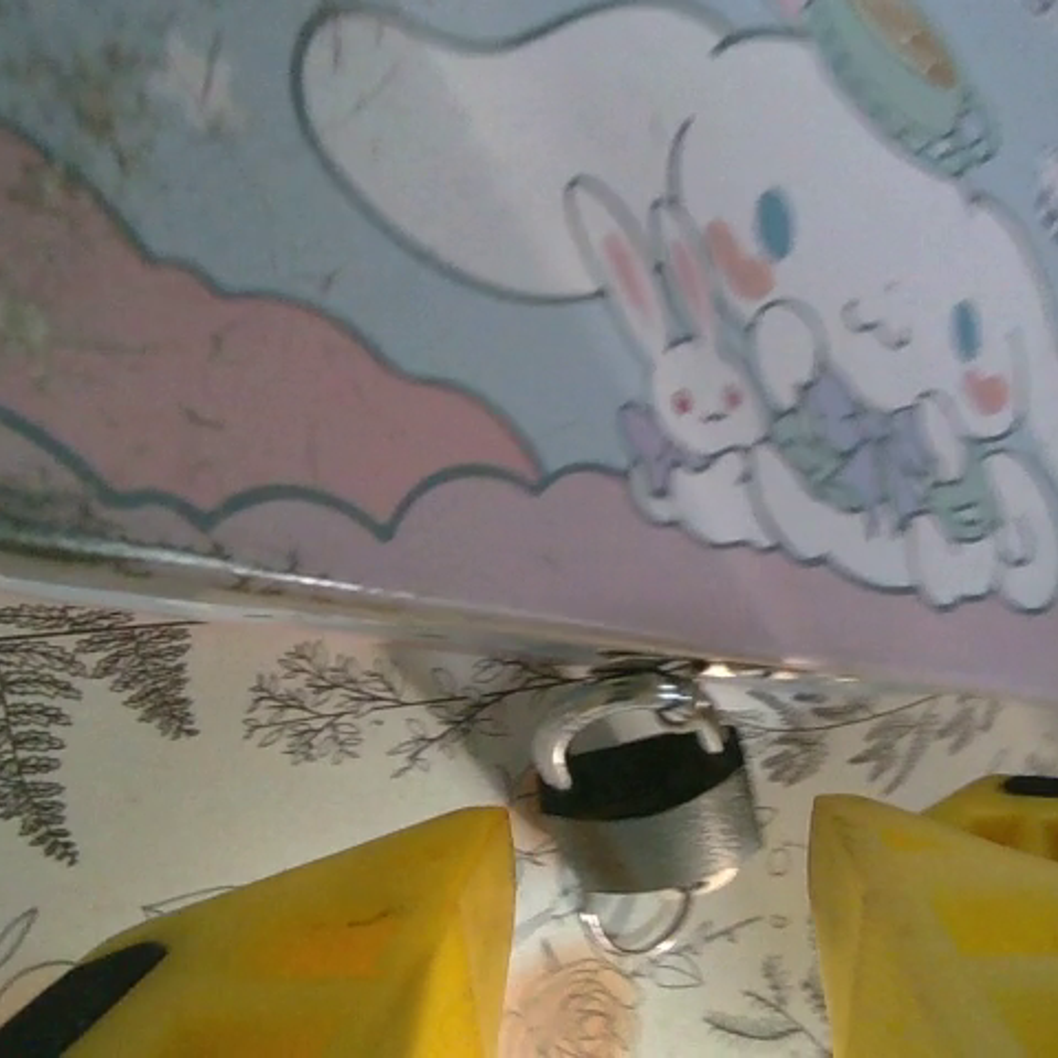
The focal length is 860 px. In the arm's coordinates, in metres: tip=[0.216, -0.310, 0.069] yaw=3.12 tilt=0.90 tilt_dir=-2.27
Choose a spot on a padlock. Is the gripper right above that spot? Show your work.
Padlock: pixel (635, 805)
Where the gripper would land: (444, 804)
Gap right in the image ≈ 0.017 m
Gap up in the image ≈ 0.000 m
Image right, in the arm's axes = (cos(yaw), sin(yaw)) = (cos(3.12), sin(3.12)) = (-1.000, 0.022)
Image up, in the arm's axes = (-sin(yaw), cos(yaw)) = (-0.022, -1.000)
Move = gap right × image right + gap up × image up = 0.017 × (-1.000, 0.022) + 0.000 × (-0.022, -1.000) = (-0.017, 0.000) m
Target = tip + move = (0.216, -0.310) + (-0.017, 0.000) = (0.199, -0.310) m
Distance to move = √((-0.017)² + 0.000²) = 0.017 m
Lined up (within 0.02 m)? 0.017 < 0.02, so yes
